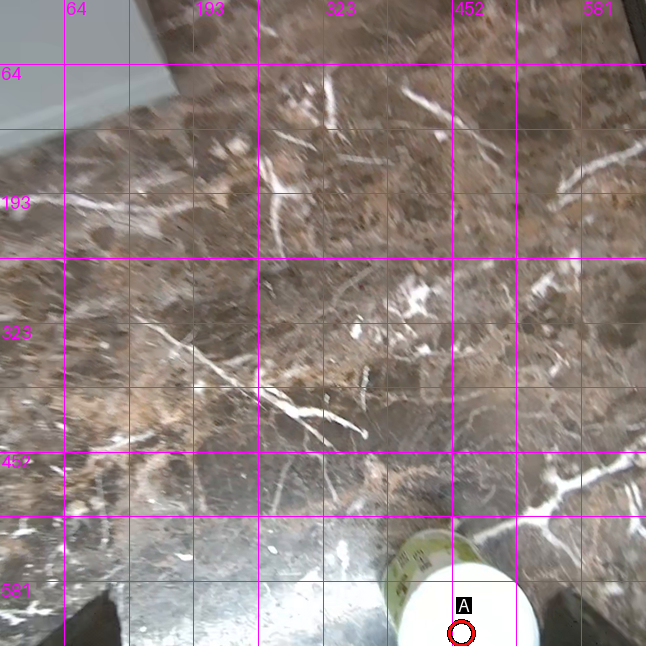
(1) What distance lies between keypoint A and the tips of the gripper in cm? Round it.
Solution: roughly 18 cm
